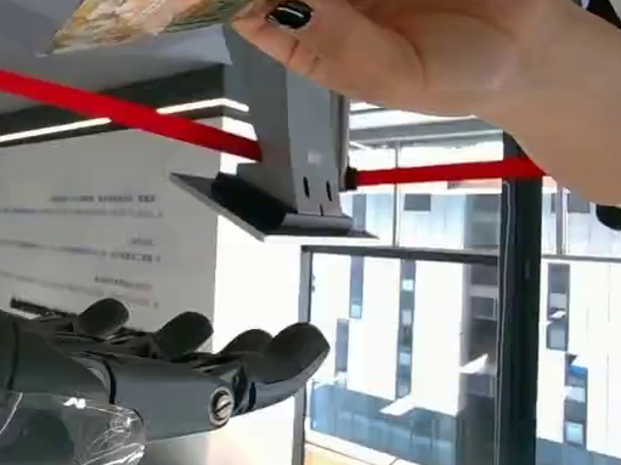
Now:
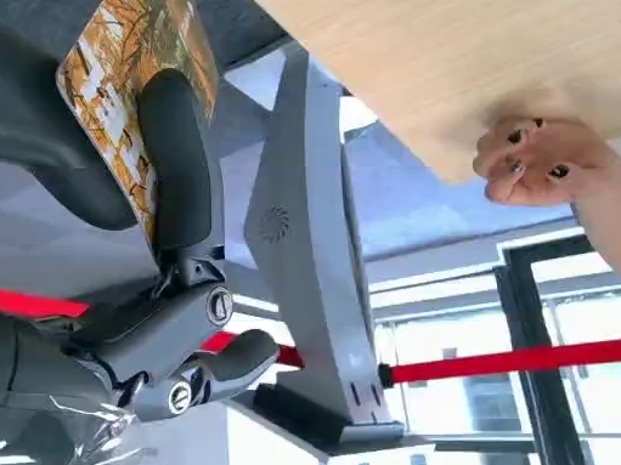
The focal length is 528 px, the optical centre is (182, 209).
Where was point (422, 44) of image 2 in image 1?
out of view
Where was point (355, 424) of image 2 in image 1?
[300, 213]
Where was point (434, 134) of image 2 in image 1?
out of view
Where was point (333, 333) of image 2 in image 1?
[293, 130]
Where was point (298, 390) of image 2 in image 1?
[252, 180]
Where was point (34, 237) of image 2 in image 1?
[33, 30]
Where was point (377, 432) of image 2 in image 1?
[321, 222]
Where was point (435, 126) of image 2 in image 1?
out of view
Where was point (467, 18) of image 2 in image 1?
out of view
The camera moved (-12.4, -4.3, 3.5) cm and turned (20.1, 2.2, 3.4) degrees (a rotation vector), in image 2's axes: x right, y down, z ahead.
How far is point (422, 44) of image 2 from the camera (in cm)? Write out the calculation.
Same point in image 1: out of view, so can't triangulate
Depth by eye ≈ 34.5 cm
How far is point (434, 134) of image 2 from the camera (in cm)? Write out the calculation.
Same point in image 1: out of view, so can't triangulate
Depth by eye ≈ 45.2 cm
